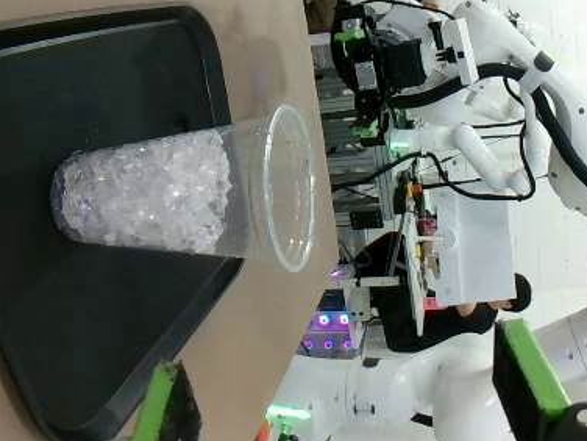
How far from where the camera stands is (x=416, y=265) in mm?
2653

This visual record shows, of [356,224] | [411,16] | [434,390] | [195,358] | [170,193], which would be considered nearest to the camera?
[170,193]

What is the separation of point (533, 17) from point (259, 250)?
389.5 cm

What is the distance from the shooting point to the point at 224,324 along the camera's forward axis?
570 mm

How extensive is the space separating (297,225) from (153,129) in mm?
180

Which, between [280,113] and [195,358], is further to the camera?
[195,358]

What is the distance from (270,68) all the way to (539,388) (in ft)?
2.156

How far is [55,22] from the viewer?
1.035 feet

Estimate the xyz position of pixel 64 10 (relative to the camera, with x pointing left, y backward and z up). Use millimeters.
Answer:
(159, -346, 141)

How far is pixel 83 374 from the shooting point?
0.358 meters

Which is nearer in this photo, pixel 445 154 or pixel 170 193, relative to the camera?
pixel 170 193

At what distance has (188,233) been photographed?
30.6cm

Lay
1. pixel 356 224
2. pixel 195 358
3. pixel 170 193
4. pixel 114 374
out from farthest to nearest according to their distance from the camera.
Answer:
pixel 356 224, pixel 195 358, pixel 114 374, pixel 170 193

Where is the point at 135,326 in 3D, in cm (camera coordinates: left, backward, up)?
(12.3, -42.1, -8.2)

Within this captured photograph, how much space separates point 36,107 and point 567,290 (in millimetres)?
4539

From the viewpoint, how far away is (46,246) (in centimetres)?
33.1

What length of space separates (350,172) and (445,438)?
1971mm

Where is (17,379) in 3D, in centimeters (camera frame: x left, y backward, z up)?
(15.8, -28.8, -9.0)

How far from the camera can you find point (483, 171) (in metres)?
2.474

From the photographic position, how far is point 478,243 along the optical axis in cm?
252.2

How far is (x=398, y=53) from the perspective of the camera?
62.0 centimetres

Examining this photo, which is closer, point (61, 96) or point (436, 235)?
point (61, 96)

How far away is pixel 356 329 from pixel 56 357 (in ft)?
9.235
